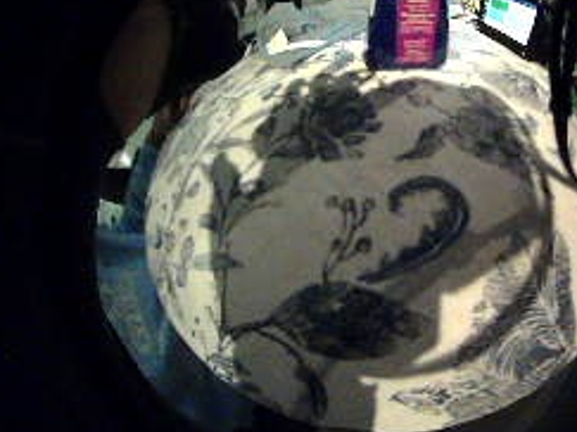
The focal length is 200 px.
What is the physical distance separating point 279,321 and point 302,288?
2.3 centimetres

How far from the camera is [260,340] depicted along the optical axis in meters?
0.10

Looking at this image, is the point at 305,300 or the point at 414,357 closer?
the point at 414,357

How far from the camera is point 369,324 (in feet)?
0.24

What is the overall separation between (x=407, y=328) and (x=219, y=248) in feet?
0.40

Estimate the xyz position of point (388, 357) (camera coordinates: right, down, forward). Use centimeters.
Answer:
(3.5, 6.4, 6.3)

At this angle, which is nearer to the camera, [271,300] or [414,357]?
[414,357]

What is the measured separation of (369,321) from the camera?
7.4 centimetres

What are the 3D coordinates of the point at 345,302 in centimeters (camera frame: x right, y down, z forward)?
(2.3, 4.1, 8.3)

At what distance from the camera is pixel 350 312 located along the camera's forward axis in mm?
80

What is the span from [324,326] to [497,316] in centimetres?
8.2

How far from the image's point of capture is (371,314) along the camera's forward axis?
7.5cm

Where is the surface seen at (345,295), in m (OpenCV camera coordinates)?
(0.024, 0.038, 0.084)

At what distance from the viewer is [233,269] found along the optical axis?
124 mm

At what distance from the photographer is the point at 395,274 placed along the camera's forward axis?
3.01 inches

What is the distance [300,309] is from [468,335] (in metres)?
0.08

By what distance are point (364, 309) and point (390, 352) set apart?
0.02m

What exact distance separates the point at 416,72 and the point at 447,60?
0.05 meters

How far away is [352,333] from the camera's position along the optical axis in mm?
76

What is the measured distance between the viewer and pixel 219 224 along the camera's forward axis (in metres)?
0.15
